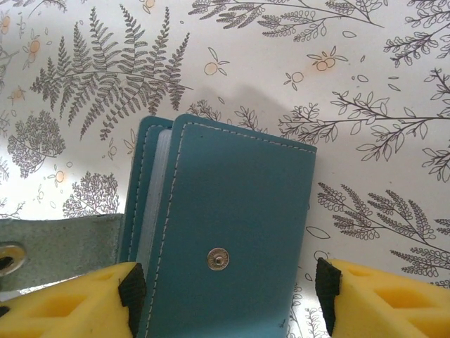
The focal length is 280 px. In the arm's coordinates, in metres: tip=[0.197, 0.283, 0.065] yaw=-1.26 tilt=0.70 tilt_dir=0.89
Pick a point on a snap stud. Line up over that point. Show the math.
Snap stud: at (219, 259)
Spot straight below the gripper: (252, 261)
Error right in the picture ≈ -0.010 m
Error up in the picture ≈ 0.002 m
Picture right, in the arm's axes = (cos(yaw), sin(yaw)) = (cos(-1.26), sin(-1.26)) = (0.306, -0.952)
Picture up, in the arm's axes = (-sin(yaw), cos(yaw)) = (0.952, 0.306)
Move = error right × picture right + error up × picture up = -0.010 × (0.306, -0.952) + 0.002 × (0.952, 0.306) = (-0.001, 0.010) m
Target = tip + move = (0.197, 0.283) + (-0.001, 0.010) = (0.196, 0.293) m
Length of the move = √((-0.001)² + 0.010²) = 0.010 m
Already lined up (within 0.02 m)? 0.010 < 0.02, so yes
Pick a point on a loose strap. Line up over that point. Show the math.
Loose strap: at (63, 246)
Spot straight below the gripper: (252, 261)
Error right in the picture ≈ -0.037 m
Error up in the picture ≈ 0.011 m
Picture right, in the arm's axes = (cos(yaw), sin(yaw)) = (cos(-1.26), sin(-1.26)) = (0.306, -0.952)
Picture up, in the arm's axes = (-sin(yaw), cos(yaw)) = (0.952, 0.306)
Move = error right × picture right + error up × picture up = -0.037 × (0.306, -0.952) + 0.011 × (0.952, 0.306) = (-0.001, 0.039) m
Target = tip + move = (0.197, 0.283) + (-0.001, 0.039) = (0.196, 0.322) m
Length of the move = √((-0.001)² + 0.039²) = 0.039 m
Already lined up (within 0.02 m)? 0.039 ≥ 0.02, so no
